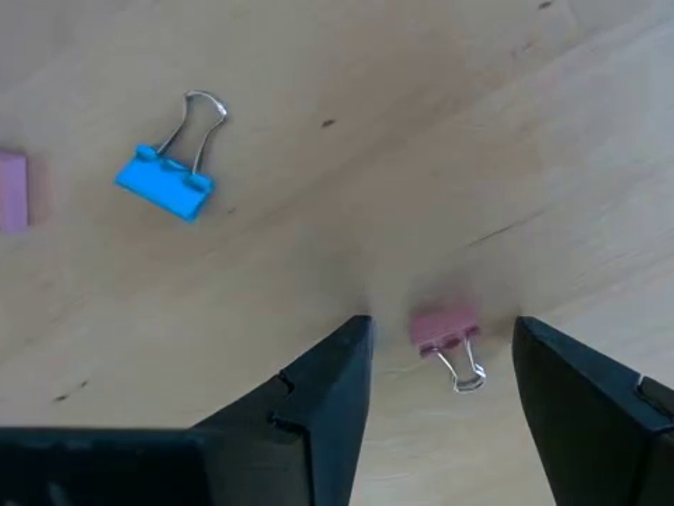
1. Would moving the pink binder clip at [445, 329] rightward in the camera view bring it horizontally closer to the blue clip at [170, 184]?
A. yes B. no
B. no
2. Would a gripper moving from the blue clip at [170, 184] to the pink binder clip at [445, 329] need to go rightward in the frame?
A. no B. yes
B. yes
